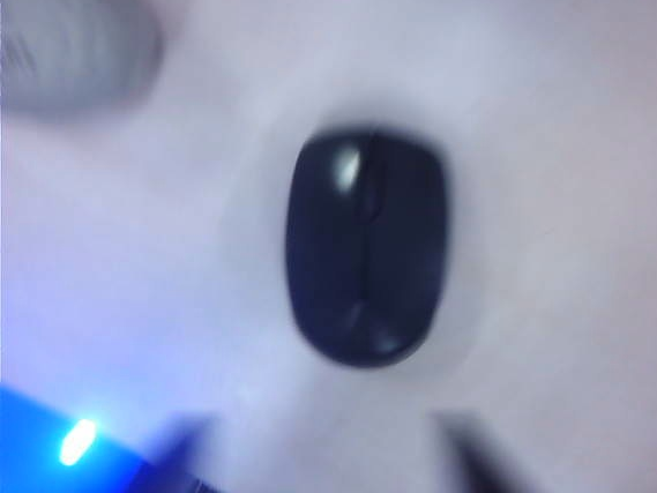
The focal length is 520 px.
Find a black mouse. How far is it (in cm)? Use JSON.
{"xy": [367, 213], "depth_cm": 20.0}
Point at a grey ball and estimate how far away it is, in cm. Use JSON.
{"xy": [81, 30], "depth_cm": 16.9}
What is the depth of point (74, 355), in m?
0.241
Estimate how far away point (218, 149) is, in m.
0.223
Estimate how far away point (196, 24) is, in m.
0.215
